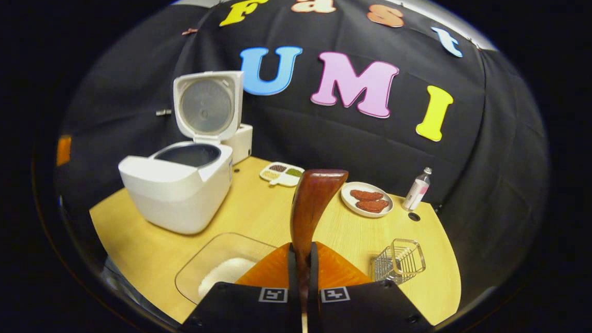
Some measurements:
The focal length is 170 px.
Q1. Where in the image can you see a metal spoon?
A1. no metal spoon visible

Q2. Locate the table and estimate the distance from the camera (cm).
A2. x=260, y=207, 46 cm

